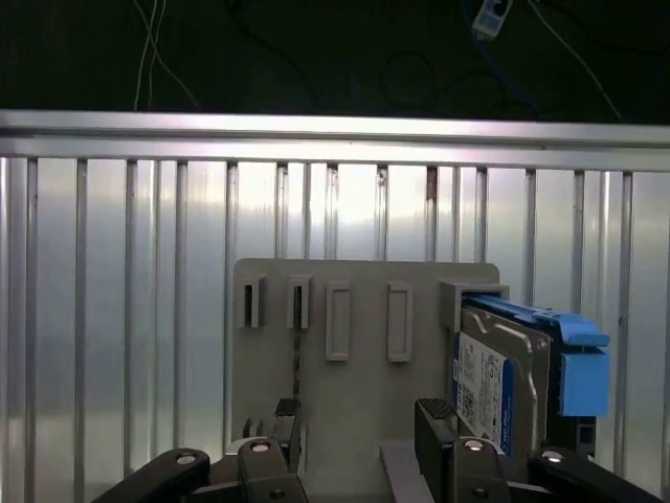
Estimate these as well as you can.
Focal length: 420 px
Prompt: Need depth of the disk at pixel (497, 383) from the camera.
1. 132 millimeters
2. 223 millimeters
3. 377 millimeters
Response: 2.

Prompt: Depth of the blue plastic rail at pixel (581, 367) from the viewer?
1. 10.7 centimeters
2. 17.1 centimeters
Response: 2.

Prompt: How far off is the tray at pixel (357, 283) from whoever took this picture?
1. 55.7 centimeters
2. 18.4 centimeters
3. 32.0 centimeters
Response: 3.

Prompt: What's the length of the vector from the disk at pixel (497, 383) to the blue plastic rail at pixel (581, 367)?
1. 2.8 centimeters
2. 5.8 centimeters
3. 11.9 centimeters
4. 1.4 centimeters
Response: 2.

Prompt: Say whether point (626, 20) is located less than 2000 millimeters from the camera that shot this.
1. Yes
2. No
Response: 1.

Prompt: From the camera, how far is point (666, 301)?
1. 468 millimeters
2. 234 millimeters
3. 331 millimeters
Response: 3.

